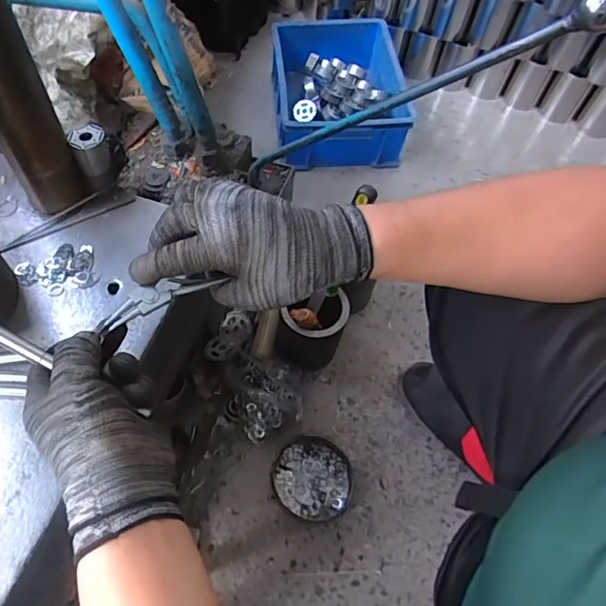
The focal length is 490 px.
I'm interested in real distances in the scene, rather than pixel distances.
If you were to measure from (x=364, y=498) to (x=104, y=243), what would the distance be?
582mm

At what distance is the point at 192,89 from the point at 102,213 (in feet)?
0.609

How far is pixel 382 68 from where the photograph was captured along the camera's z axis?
4.324ft

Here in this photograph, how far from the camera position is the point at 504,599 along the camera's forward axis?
1.167 ft

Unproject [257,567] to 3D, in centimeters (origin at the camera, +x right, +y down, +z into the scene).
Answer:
(-7.4, 39.1, 76.3)

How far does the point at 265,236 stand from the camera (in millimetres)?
352

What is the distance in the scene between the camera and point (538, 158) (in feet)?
4.233

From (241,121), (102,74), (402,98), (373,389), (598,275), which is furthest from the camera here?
(241,121)

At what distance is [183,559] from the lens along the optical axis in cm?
29.0

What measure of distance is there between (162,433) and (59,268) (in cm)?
24.8

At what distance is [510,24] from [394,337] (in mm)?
830

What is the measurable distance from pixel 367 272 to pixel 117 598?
0.866ft

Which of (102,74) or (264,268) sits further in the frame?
(102,74)

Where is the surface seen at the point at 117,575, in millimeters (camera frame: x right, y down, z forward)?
(-100, 145, 264)

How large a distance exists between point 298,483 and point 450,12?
3.717ft

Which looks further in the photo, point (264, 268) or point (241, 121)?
point (241, 121)

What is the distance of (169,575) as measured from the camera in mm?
279

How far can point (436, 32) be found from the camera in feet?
4.169

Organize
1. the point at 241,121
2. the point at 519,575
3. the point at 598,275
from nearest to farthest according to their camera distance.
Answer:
1. the point at 519,575
2. the point at 598,275
3. the point at 241,121

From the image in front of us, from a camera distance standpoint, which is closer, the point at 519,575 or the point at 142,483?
the point at 142,483

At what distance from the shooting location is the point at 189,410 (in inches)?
30.31

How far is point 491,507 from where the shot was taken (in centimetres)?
46.3

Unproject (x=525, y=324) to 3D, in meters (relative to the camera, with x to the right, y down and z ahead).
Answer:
(0.199, 0.017, 0.484)
